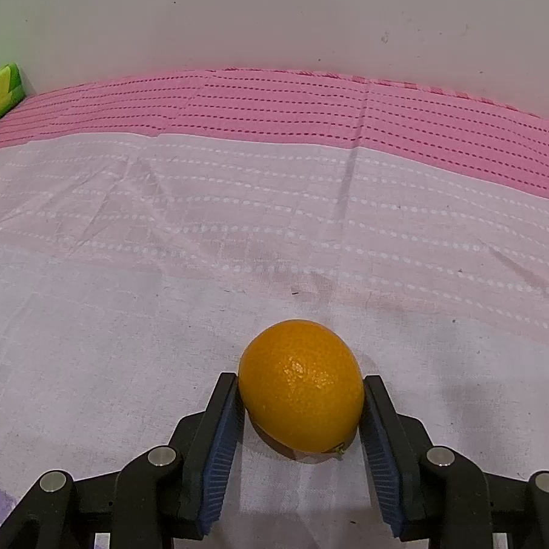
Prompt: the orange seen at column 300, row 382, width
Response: The orange seen at column 300, row 382: about 41 millimeters.

